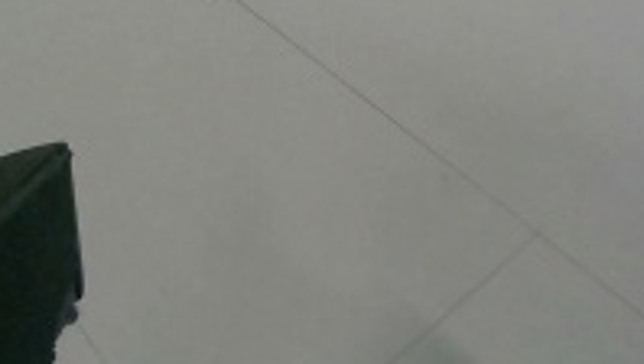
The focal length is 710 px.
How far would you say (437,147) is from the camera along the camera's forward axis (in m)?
0.18

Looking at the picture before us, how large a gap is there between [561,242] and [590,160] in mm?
26

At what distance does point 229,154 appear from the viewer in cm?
18.7

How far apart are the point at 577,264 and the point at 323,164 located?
66 mm

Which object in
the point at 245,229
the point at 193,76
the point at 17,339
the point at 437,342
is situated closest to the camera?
the point at 17,339

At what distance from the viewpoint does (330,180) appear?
7.09 inches

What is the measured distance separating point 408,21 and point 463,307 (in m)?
0.09

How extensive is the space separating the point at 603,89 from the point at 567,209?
0.139ft

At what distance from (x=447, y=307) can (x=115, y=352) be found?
0.07m

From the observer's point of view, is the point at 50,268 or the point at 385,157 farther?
the point at 385,157

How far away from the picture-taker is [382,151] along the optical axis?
18.5cm

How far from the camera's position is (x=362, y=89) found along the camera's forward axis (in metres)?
0.20

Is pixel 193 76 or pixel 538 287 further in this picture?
pixel 193 76

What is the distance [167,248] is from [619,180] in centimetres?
11.2

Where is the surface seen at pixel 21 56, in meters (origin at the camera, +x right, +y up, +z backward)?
(-0.093, 0.039, -0.214)

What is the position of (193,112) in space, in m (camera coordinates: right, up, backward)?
(-0.036, 0.020, -0.197)

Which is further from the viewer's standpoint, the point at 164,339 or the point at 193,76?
the point at 193,76

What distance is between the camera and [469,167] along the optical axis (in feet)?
0.59

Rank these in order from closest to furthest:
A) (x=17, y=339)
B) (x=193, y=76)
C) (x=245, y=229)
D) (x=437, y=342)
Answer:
(x=17, y=339), (x=437, y=342), (x=245, y=229), (x=193, y=76)

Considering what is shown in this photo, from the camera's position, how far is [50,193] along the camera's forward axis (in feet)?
0.28

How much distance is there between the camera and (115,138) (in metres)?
0.19

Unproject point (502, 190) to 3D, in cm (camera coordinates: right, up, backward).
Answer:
(4.4, -0.2, -17.5)

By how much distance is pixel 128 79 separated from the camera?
0.21m
